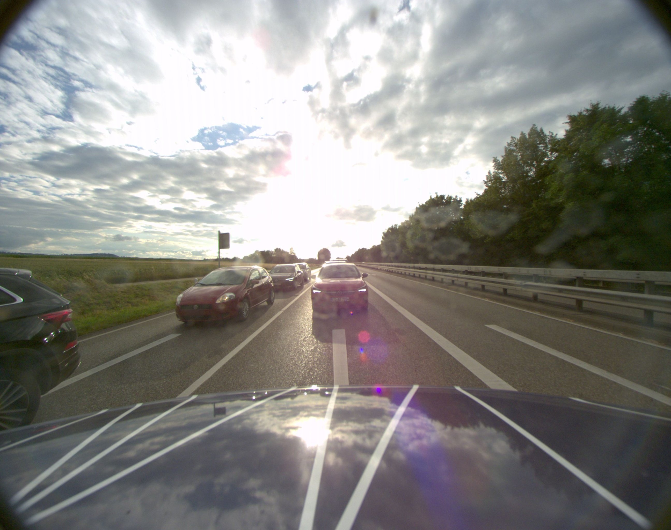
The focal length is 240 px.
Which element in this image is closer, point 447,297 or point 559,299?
point 559,299

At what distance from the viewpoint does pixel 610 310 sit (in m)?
4.92

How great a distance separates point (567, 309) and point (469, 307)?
9.96ft

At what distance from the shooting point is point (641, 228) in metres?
13.8

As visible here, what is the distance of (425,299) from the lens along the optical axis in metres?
9.75

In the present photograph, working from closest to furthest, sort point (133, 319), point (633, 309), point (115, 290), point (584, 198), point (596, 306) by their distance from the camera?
point (633, 309) < point (596, 306) < point (133, 319) < point (115, 290) < point (584, 198)

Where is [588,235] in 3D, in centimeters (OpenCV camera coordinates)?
(1803, -231, 1685)

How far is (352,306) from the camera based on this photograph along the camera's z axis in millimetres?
6436

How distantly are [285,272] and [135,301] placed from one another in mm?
7637

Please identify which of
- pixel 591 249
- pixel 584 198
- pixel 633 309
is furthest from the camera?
pixel 591 249

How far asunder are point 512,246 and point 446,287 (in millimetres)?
17543

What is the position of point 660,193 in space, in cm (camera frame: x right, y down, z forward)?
(1678, -385, 1222)

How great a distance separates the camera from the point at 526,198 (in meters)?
22.1

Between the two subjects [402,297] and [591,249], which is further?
[591,249]

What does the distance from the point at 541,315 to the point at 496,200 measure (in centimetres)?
2033

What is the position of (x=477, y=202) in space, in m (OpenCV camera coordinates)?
(15.23, -7.07, 25.51)

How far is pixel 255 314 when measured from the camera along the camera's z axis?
7.71m

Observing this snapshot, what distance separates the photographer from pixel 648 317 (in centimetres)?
431

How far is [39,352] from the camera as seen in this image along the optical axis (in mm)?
2192

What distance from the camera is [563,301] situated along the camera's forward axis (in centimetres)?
596

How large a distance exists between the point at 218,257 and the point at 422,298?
1236cm

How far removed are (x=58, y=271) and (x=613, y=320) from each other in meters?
26.3

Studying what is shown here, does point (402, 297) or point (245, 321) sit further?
point (402, 297)
